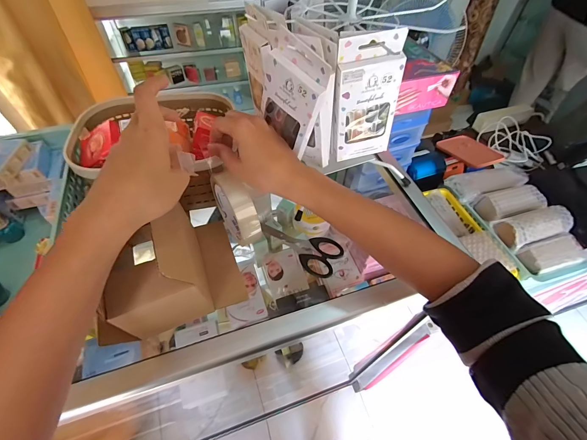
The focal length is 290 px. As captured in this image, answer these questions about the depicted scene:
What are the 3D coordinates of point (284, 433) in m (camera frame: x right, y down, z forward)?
(-0.036, 0.816, 1.122)

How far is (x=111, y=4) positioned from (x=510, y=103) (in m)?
2.48

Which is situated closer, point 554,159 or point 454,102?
point 554,159

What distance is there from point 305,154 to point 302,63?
107 millimetres

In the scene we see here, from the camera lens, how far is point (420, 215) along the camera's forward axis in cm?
44.4

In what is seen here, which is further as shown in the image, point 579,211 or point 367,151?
point 579,211

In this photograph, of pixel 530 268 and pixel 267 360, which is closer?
pixel 530 268

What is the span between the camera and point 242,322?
1.770 feet

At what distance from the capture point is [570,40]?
5.154 ft

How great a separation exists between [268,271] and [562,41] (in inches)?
85.84

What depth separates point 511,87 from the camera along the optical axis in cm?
209.0

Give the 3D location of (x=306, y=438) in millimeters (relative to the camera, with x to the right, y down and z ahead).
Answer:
(50, 830, 1117)

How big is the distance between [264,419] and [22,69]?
4.528ft

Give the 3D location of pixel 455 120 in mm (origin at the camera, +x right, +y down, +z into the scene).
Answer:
(1185, -726, 2143)

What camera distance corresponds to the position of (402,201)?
48.5 cm

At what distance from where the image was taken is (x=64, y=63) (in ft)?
3.02

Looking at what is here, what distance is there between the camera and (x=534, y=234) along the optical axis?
1.856 feet

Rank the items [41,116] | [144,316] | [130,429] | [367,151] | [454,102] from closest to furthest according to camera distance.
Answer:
[144,316] < [367,151] < [41,116] < [130,429] < [454,102]

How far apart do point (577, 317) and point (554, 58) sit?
149.9 cm

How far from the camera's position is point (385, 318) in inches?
48.66

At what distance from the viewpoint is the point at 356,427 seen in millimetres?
1123

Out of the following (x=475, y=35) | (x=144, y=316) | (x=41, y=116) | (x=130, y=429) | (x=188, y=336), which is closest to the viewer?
(x=144, y=316)

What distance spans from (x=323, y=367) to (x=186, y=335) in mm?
899
